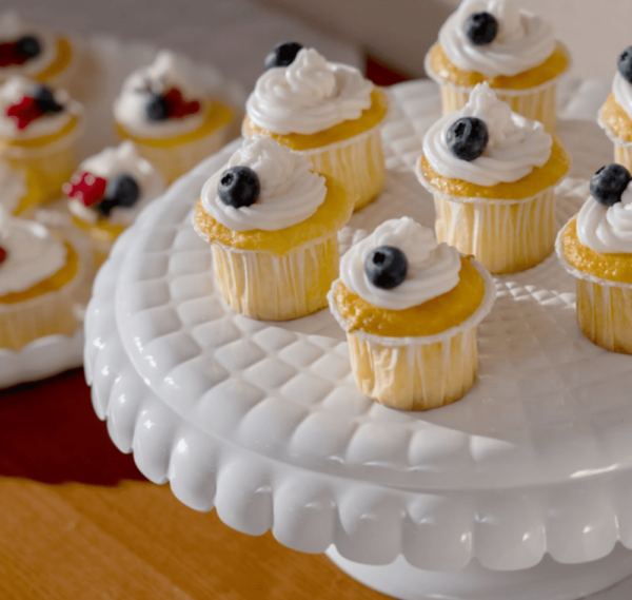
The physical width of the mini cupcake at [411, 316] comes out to 0.044 metres.
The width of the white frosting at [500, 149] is 0.040 metres.
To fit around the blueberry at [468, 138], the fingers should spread 0.013 metres.
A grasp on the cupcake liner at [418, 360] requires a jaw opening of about 0.045 metres.
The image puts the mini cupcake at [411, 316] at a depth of 0.400 metres.
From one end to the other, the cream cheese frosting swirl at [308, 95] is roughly 0.043 metres.
